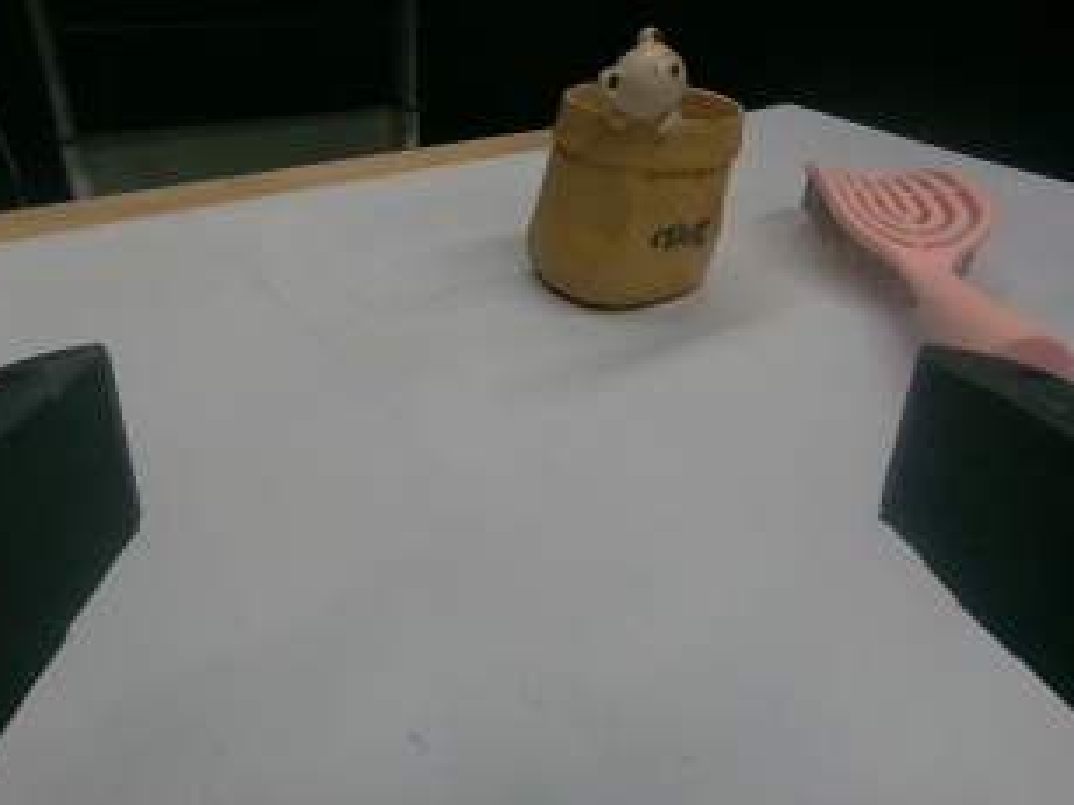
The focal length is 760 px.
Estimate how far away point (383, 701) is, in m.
0.168
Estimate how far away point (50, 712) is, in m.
0.162
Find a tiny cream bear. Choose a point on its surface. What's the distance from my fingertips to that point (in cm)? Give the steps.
Where the fingertips would meet: at (507, 388), depth ≈ 10.8 cm
Tiny cream bear: at (645, 82), depth ≈ 26.7 cm
Forward = object depth − fingertip depth = 26.7 − 10.8 = 15.9 cm
Right of the fingertips ≈ 5.6 cm
Down from the fingertips ≈ -11.5 cm
Distance = √(forward² + right² + down²) = √(15.9² + 5.6² + (-11.5)²) = 20.4 cm
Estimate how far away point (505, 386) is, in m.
0.277
